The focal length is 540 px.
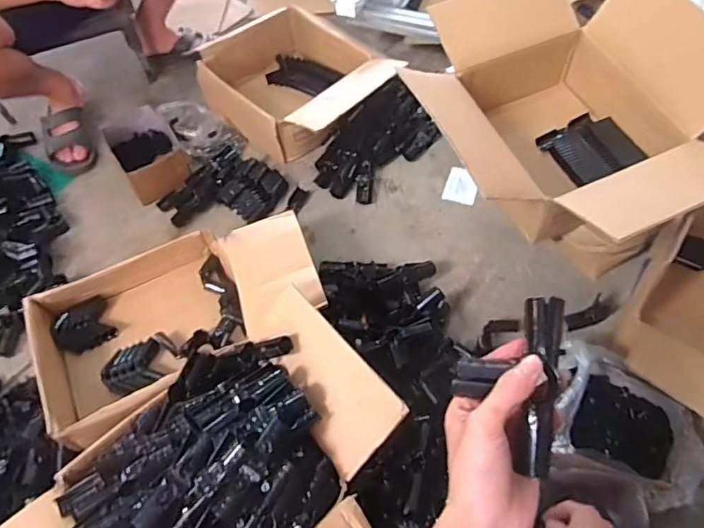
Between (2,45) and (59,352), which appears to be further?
(2,45)

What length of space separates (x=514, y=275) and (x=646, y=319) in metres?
0.235

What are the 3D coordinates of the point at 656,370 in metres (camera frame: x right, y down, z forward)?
(0.462, 0.161, 0.818)

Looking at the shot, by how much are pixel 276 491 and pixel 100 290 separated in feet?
1.763

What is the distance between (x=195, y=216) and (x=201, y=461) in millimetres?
627

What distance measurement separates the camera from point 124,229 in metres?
1.186

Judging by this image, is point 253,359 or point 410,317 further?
point 410,317

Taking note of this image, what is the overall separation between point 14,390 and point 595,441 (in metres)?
0.989

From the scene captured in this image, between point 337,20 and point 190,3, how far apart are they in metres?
0.455

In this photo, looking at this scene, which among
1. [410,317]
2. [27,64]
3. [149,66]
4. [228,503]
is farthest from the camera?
[149,66]

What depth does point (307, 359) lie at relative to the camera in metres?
0.787

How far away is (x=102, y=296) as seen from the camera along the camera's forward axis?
0.994m

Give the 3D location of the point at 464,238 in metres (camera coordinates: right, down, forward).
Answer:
(0.229, -0.053, 1.099)

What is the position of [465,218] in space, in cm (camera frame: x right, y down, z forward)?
(23.6, -9.5, 112.2)

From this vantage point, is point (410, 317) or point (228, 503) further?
point (410, 317)

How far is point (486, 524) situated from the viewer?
368 mm

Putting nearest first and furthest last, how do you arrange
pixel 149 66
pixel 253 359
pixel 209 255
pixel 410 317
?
1. pixel 253 359
2. pixel 410 317
3. pixel 209 255
4. pixel 149 66

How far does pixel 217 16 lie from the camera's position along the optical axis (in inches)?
61.02

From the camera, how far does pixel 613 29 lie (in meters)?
0.941

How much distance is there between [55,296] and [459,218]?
2.565 feet

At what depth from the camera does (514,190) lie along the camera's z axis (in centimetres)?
78.6

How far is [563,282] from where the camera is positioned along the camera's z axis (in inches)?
39.19

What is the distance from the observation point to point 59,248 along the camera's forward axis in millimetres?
1149
